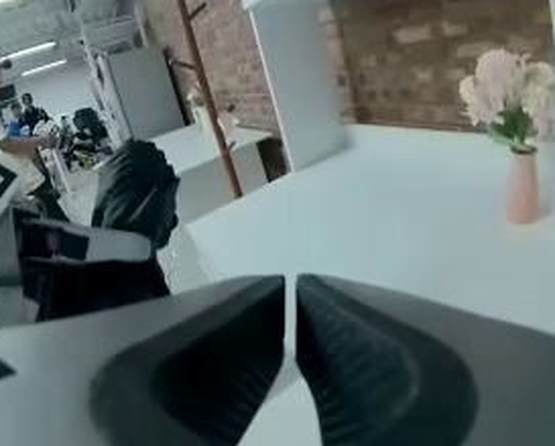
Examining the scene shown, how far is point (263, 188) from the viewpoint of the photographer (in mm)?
908

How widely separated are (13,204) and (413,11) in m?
0.877

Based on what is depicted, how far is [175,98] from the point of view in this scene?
2.564 metres

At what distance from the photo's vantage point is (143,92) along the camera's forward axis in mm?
2390

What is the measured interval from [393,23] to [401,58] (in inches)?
4.02

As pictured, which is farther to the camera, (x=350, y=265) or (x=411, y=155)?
(x=411, y=155)

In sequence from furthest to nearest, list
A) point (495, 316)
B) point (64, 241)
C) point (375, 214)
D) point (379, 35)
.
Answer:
1. point (379, 35)
2. point (375, 214)
3. point (495, 316)
4. point (64, 241)

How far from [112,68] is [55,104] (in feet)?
7.458

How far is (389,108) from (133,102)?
2.297 m

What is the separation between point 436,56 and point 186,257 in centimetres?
190.8

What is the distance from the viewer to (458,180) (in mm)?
637

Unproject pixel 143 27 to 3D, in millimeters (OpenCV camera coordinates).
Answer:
(-1462, -1958, 2629)

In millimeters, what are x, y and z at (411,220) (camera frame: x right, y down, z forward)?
(262, 5, 586)

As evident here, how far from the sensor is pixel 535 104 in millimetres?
294

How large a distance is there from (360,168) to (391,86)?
0.883 feet

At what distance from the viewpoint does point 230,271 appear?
0.621m

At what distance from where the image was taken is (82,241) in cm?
23.0

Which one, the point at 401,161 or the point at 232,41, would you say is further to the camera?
the point at 232,41

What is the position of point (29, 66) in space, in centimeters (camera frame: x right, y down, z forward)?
(-358.5, -194.3, 328.6)

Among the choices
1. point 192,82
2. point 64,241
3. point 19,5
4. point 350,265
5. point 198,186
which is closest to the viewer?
point 64,241

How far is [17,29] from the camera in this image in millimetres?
2979

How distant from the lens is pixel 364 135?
3.012ft
